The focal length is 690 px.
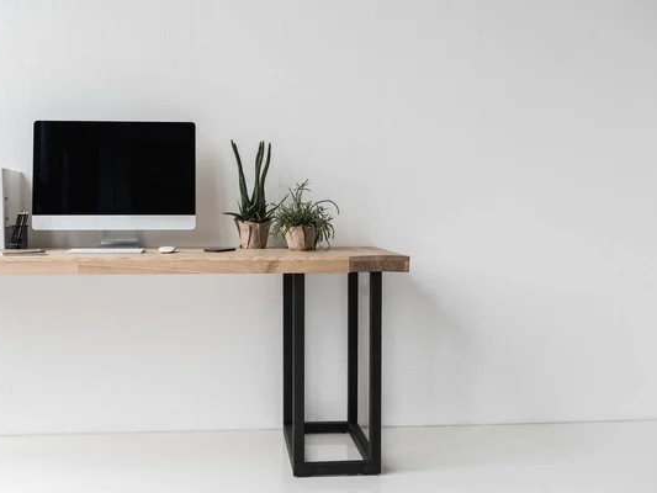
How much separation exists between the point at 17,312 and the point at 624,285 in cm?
253

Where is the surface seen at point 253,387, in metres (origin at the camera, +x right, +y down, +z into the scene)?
(-0.31, 0.58, 2.83)

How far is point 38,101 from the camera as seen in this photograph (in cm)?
269

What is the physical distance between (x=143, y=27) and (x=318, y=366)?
1539 mm

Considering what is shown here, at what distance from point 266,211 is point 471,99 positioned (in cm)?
97

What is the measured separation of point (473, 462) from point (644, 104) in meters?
1.69

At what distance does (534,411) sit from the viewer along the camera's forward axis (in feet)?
9.75

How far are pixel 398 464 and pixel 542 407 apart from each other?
842 mm

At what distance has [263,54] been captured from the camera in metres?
2.77

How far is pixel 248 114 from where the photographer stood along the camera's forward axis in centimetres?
277

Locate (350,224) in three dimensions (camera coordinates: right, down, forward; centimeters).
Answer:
(9, -9, 284)

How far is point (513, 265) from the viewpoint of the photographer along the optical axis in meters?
2.94

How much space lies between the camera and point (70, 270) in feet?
7.04

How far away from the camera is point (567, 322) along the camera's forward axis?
9.76 ft

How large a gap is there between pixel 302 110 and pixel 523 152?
943mm

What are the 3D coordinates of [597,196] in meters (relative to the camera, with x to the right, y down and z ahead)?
(1.15, -0.21, 2.97)

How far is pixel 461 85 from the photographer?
2865 mm

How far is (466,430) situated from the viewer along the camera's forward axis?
288cm
